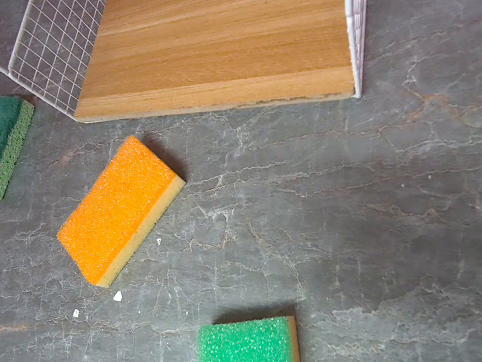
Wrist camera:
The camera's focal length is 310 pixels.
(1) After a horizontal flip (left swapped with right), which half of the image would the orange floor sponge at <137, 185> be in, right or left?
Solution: right
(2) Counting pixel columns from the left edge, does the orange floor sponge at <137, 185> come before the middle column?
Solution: yes
